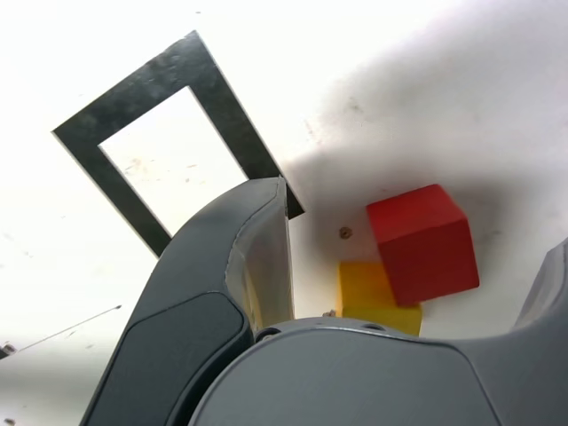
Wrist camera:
Question: So how far away from us is the surface at [235, 27] in this picture? (Unit: millimeters) Reply in plain English.
Answer: 157 millimeters, roughly.

Question: What's the straight distance from the surface at [395, 280] over to the surface at [256, 86]? (Unit: millimeters) Reply in plain English.
Answer: 114 millimeters

Question: How much distance separates the camera from the surface at [395, 280]? (Unit: millimeters) Reply in plain English.
Answer: Somewhere near 165 millimeters.

Question: what is distance of the surface at [256, 86] to the camera
(Unit: millimeters) Reply in plain English.
Answer: Close to 167 millimeters.

Question: Where along the depth axis is the surface at [487, 127], counting from the camera? (Unit: millimeters) Reply in plain English.
Answer: Approximately 168 millimeters.

